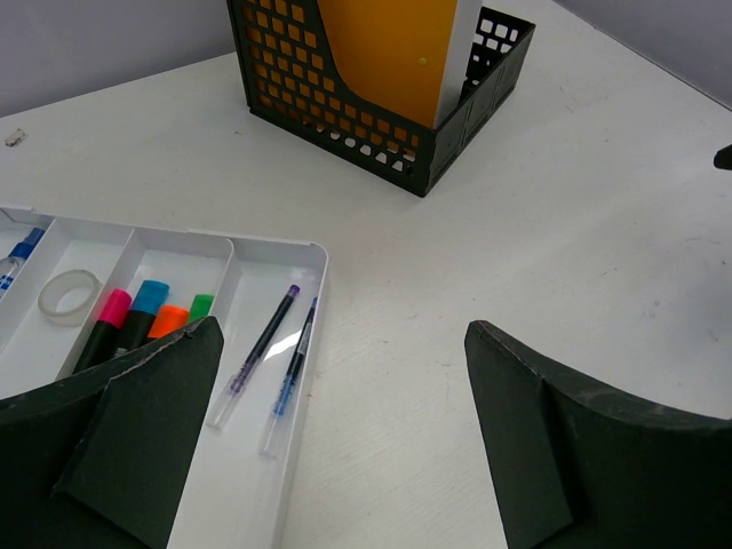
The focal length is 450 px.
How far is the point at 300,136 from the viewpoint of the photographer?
0.546m

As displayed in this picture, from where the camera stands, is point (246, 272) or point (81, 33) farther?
point (81, 33)

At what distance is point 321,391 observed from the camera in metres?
0.377

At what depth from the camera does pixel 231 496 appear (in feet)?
1.082

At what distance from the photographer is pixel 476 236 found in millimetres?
470

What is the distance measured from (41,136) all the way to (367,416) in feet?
1.696

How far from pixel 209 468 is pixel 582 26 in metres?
0.806

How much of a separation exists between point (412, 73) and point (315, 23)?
107mm

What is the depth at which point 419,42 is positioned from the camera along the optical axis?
0.427m

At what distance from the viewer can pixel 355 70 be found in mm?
491

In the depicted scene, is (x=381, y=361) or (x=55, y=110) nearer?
(x=381, y=361)

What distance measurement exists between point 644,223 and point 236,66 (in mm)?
556

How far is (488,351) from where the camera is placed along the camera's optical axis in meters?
0.123

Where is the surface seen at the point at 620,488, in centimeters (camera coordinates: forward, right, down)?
(6.1, 3.6, 2.9)

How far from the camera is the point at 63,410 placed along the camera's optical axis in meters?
0.074

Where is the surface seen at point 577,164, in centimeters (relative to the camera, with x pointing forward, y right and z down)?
(53.2, 26.2, -13.7)

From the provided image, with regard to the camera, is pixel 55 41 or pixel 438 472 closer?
pixel 438 472
